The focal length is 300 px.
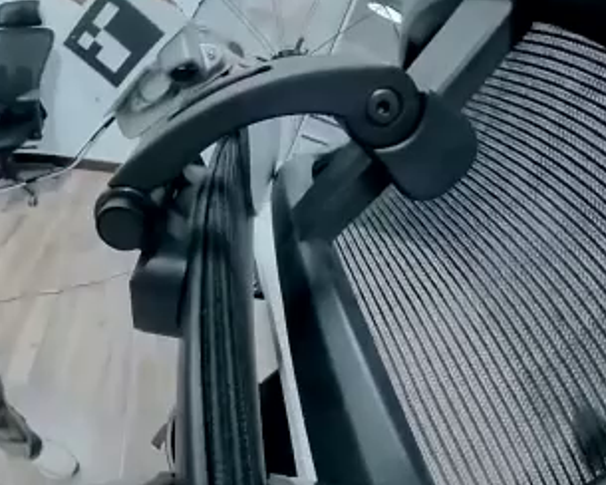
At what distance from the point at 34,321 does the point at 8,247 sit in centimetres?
57.6

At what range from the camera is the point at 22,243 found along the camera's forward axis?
1.182 m

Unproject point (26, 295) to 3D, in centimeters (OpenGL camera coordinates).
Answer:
(-122.6, -16.7, -97.5)

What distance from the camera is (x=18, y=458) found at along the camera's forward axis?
1.643 ft

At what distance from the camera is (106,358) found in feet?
3.076

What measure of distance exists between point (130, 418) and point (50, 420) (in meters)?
0.296

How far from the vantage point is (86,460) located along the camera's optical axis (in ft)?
2.041

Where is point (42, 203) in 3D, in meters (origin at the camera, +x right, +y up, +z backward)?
(-1.591, 0.352, -1.484)

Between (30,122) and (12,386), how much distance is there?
165.6 centimetres

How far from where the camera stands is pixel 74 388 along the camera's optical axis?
2.570 feet

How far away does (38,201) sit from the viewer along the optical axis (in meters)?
1.480

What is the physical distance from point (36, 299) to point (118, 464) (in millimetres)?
850

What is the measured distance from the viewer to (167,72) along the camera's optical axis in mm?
205

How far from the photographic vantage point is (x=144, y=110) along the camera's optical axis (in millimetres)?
219

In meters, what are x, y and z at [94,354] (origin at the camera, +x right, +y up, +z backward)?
(-0.810, -0.413, -0.925)

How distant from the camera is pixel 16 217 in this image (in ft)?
4.272
